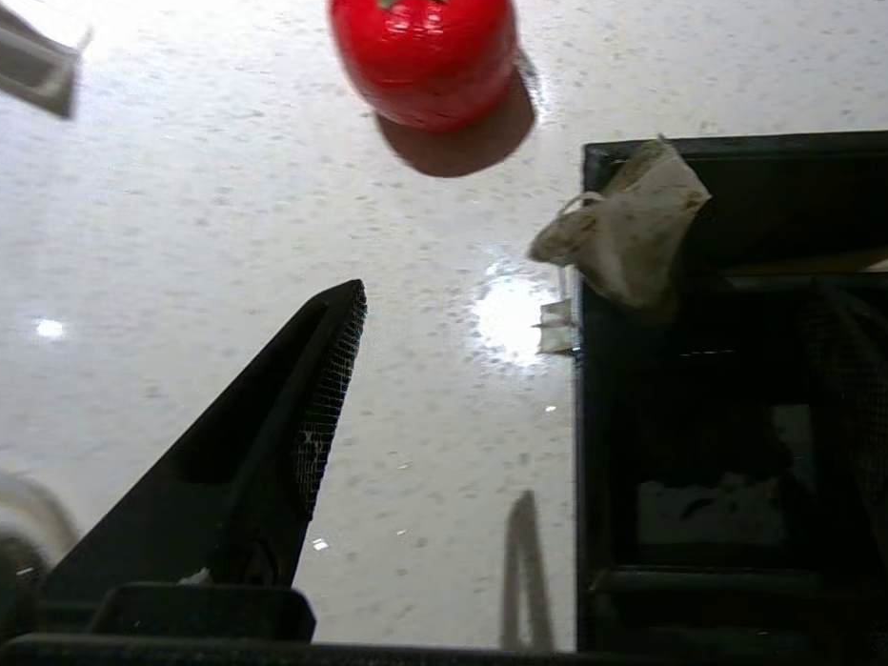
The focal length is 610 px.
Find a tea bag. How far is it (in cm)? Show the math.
Position in the image: (616, 238)
Opposite edges: (596, 290), (671, 146)
Size in pixels = √((671 − 596)² + (290 − 146)²) = 162 px
True size ≈ 3.9 cm
Depth = focal length × true size ÷ size in pixels = 610 × 3.9 ÷ 162 = 14.7 cm
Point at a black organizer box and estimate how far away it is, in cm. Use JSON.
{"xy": [765, 526], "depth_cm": 20.9}
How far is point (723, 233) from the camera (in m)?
0.181
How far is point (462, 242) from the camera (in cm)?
25.8
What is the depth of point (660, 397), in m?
0.222
